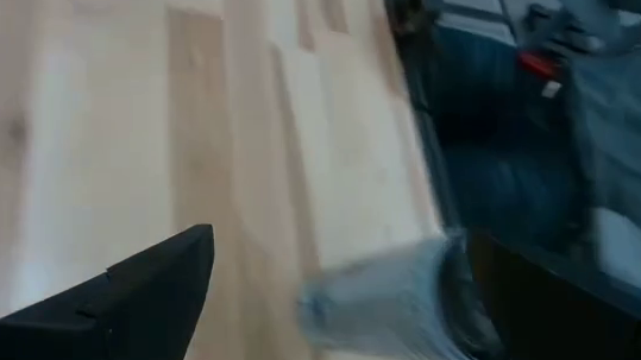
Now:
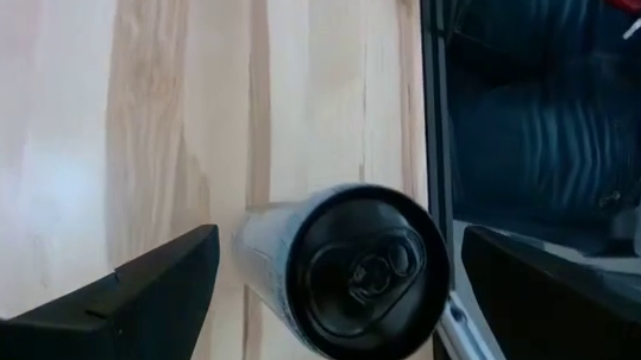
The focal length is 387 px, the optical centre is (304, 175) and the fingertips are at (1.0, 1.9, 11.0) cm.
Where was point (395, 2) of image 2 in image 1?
[387, 89]
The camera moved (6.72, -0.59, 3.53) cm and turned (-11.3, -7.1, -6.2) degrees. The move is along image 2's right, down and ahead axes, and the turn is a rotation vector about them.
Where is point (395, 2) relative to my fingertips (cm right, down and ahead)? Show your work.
Match in image 1: (387, 89)
Lens distortion: small
Without the rotation = (387, 89) rotated by (11.3, 7.1, 6.2) degrees = (461, 13)
Disparity in x = 461 - 395 = 66 px
Pixels from centre = 461 - 304 = 157 px
Depth = (focal length * move right - pixels from centre * move ahead) / disparity = (387 * 6.72 - 157 * 3.53) / 66 = (2600.64 - 554.21) / 66 = 2046.43 / 66 = 31.0 cm
Right of the camera = (x - centre x) * depth / focal length = (395 - 304) * 31.0 / 387 = 7.3 cm
Down from the camera = (y - centre y) * depth / focal length = (2 - 175) * 31.0 / 387 = -13.9 cm
From the fingertips = (right, down, depth) - fingertips = (7.3, -13.9, 31.0) - (1.0, 1.9, 11.0) = (6.3, -15.8, 20.0) cm
Between the fingers? no
